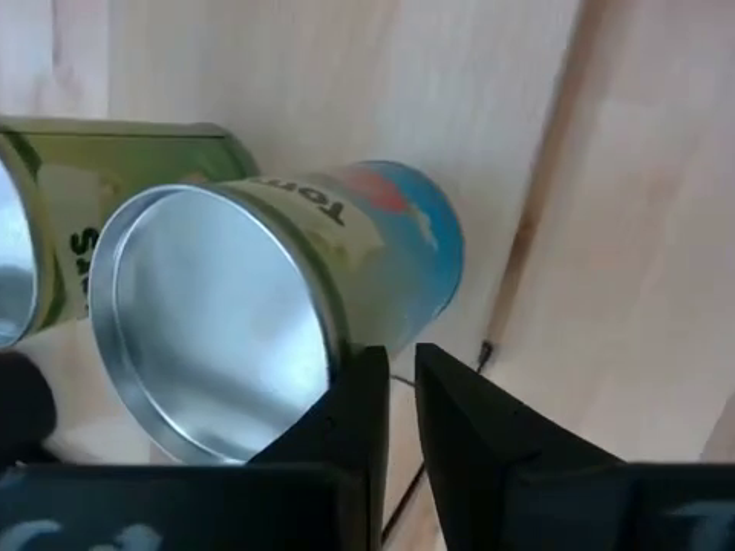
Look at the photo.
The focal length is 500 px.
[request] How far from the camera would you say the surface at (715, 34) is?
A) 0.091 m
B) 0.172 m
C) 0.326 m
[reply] B) 0.172 m
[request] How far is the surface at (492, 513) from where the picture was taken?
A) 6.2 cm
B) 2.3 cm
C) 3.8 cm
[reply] A) 6.2 cm
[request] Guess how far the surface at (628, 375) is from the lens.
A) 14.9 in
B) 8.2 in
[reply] B) 8.2 in
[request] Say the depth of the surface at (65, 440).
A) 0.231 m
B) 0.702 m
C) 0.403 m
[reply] C) 0.403 m
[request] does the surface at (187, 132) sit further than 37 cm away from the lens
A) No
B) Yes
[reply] A) No
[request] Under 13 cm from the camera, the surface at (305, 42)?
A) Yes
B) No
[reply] B) No
